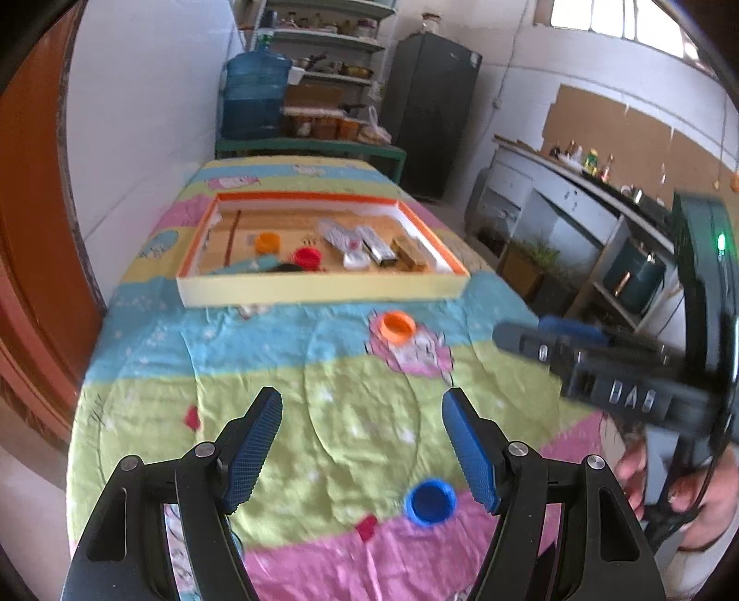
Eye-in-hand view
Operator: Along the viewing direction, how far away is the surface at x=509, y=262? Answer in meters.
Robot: Approximately 1.379 meters
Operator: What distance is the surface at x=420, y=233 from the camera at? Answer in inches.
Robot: Approximately 15.9 inches
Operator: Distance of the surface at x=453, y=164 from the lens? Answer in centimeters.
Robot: Approximately 219.1 centimeters
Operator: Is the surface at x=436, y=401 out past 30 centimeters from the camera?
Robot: No
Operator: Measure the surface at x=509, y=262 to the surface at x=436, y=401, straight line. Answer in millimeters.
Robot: Approximately 1420 millimeters
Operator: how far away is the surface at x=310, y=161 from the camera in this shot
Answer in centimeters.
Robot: Approximately 72.8 centimeters
